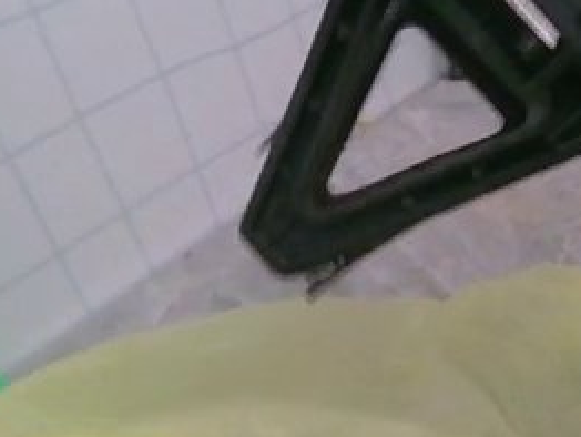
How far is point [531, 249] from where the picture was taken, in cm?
53.4 centimeters
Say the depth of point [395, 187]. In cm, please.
16.5 centimeters
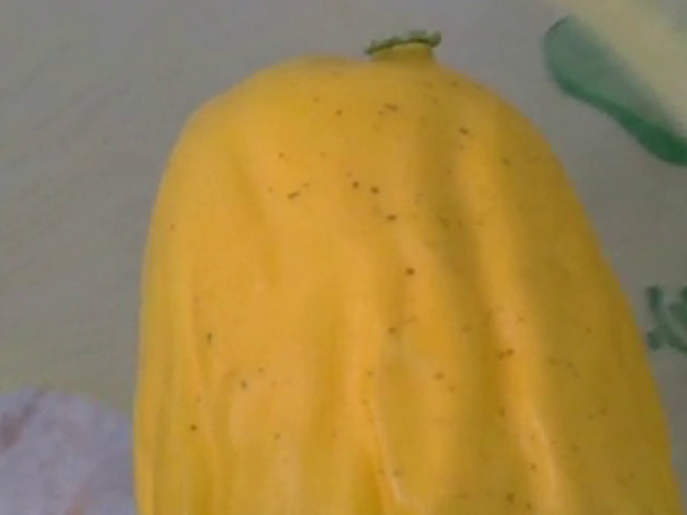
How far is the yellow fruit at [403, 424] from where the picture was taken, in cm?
6.7 centimeters
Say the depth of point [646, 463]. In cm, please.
7.1 centimeters
